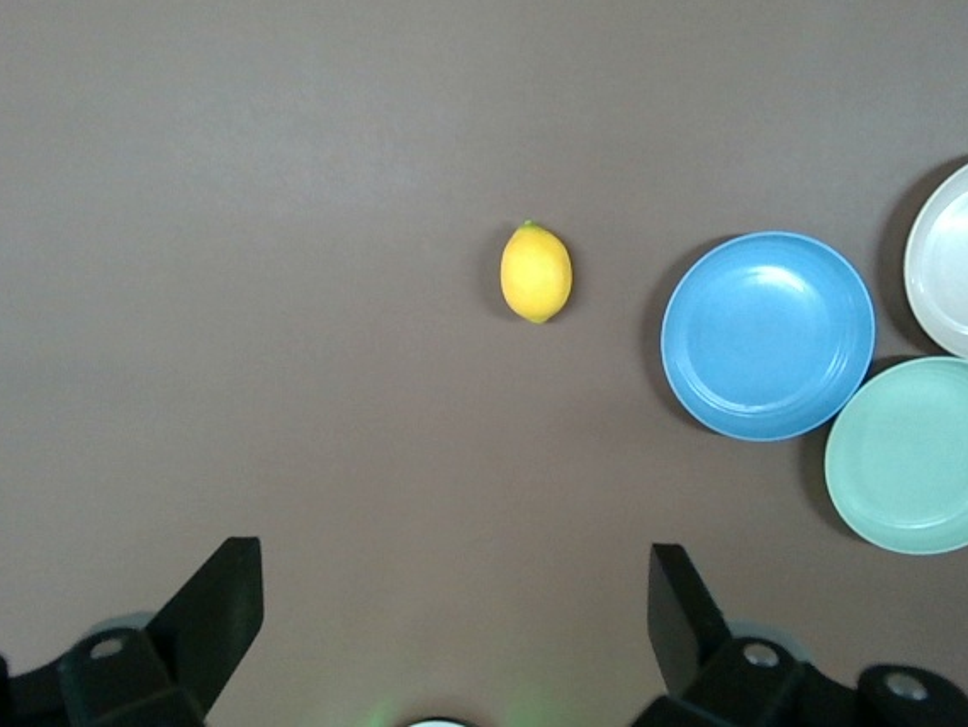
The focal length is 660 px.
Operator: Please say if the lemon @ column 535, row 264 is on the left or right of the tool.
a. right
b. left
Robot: a
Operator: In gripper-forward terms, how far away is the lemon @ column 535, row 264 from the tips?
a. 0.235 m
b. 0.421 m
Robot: b
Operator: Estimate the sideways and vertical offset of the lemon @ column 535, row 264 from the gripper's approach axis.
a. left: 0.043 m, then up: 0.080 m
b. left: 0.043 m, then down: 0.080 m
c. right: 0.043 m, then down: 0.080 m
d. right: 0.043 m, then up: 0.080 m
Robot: d
